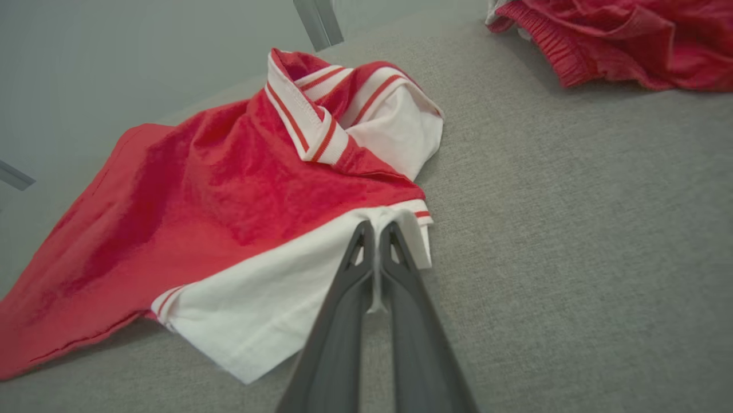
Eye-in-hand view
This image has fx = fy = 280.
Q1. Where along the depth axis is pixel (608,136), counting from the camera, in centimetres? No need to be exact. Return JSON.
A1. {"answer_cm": 16}

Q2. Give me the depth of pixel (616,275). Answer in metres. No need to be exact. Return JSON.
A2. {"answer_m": 0.13}

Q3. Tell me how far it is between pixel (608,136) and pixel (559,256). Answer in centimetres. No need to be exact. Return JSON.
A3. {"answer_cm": 9}

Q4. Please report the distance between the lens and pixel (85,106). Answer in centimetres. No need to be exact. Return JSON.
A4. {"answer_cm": 64}

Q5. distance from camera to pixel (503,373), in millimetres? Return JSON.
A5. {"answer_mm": 122}

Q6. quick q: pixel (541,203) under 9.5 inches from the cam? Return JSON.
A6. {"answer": true}

